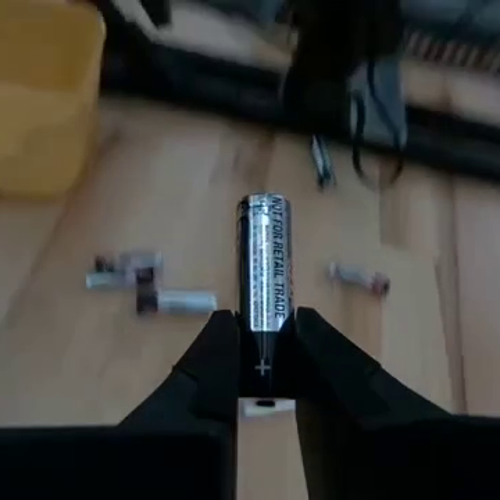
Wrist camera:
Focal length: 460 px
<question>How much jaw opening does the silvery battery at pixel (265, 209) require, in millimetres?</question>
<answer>around 12 mm</answer>
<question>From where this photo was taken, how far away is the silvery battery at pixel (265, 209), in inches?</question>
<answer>around 4.4 in</answer>
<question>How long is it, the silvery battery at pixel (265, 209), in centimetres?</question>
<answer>around 4.4 cm</answer>
